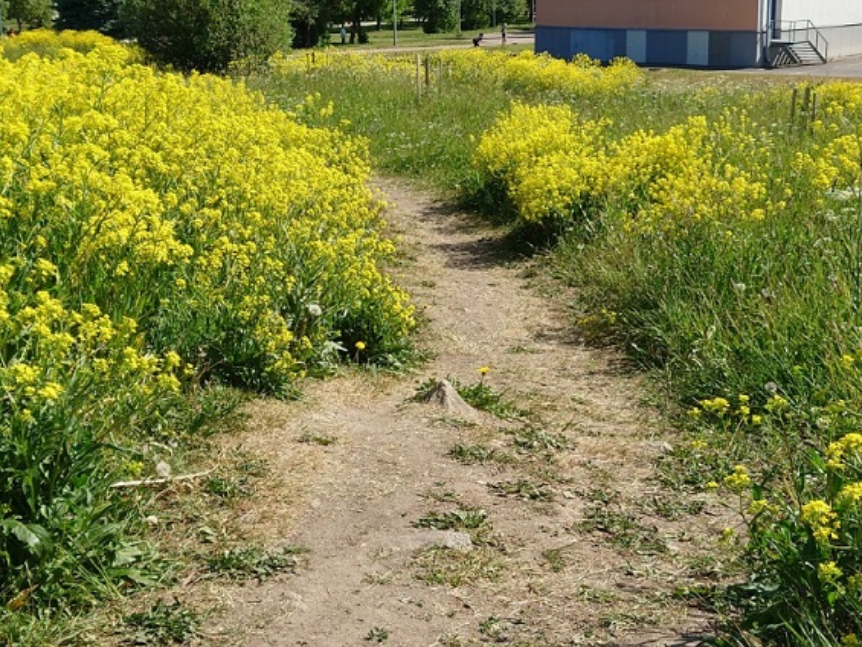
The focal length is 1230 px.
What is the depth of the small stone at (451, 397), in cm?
657.4
